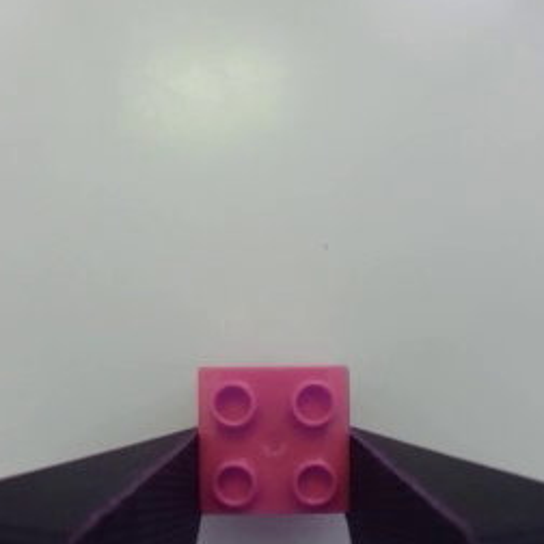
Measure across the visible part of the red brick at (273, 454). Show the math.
Real size ≈ 3.0 cm
Endpoints: (273, 368), (273, 512)
Size in the image = 512 - 368 = 144 px
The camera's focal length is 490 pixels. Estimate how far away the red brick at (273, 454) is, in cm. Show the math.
Depth = focal length * real size / size in the image = 490 * 3.0 / 144 = 10.2 cm
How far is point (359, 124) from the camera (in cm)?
14.2
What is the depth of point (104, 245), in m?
0.130
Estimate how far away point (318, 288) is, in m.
0.132
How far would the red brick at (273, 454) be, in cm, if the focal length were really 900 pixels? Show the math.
Depth = focal length * real size / size in the image = 900 * 3.0 / 144 = 18.8 cm
